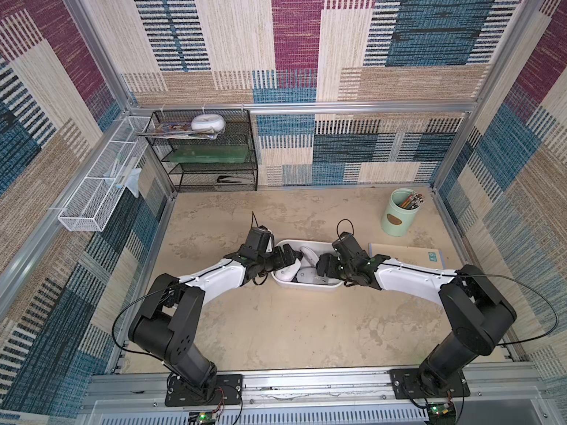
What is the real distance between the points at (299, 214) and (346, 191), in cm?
24.7
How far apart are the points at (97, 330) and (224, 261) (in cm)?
48.6
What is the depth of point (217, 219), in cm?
114.6
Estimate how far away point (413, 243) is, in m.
1.044
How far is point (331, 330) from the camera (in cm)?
85.6
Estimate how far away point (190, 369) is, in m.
0.577
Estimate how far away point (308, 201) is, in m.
1.191
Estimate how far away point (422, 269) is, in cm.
56.7
